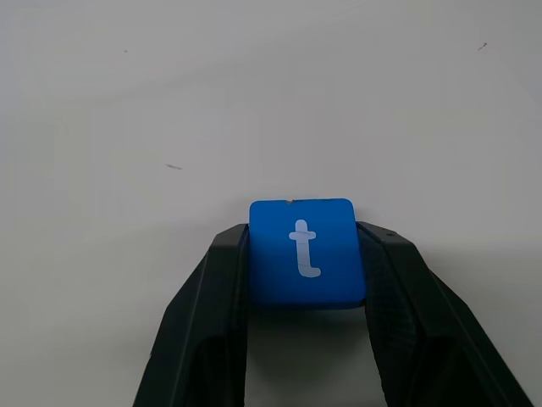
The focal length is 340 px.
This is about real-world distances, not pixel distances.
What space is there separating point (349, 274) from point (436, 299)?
1.00 inches

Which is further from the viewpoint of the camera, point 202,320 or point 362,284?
point 362,284

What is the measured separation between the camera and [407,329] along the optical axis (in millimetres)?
63

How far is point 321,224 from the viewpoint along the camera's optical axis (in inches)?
3.64

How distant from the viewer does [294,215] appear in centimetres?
9.4

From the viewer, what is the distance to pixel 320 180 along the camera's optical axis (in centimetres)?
12.0

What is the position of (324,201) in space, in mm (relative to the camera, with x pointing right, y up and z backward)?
(17, 1, -96)

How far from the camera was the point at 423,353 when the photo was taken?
0.061 meters

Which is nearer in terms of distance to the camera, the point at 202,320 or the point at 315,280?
the point at 202,320

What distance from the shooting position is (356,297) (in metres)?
0.084

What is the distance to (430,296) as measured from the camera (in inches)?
2.52

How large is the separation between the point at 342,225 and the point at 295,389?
0.147ft

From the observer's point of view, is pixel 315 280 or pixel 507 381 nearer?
pixel 507 381

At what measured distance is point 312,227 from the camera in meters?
0.092

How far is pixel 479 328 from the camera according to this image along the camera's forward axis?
6.1 centimetres

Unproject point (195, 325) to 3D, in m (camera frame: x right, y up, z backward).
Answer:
(-0.013, -0.022, -0.061)

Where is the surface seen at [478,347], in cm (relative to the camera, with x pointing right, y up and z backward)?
(3.8, -2.6, -5.9)

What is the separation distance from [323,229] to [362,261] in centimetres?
1.3

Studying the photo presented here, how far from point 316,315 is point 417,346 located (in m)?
0.039

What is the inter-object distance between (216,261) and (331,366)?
0.045 m

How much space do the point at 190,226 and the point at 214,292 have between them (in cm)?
5.0
